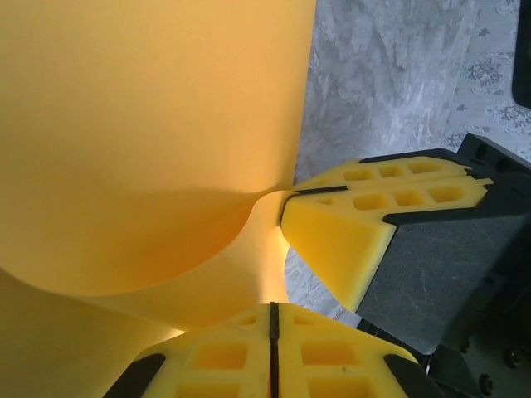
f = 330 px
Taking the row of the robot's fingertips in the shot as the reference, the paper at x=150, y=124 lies above it.
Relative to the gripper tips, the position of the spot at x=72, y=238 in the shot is higher.
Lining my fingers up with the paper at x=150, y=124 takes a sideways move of 2.5 cm left.
